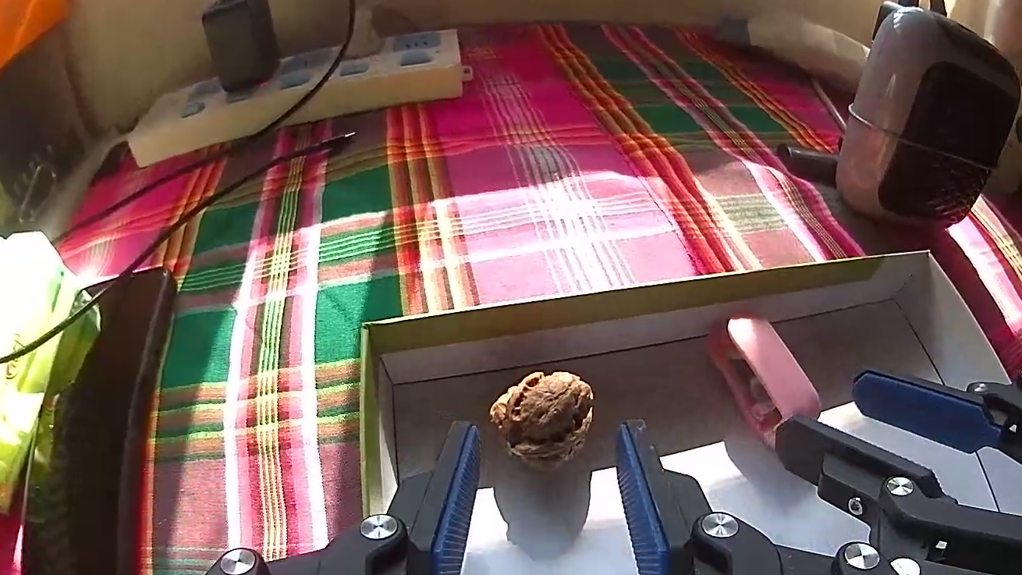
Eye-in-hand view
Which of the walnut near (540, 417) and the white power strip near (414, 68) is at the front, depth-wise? the walnut
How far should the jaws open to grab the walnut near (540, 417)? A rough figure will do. 1 in
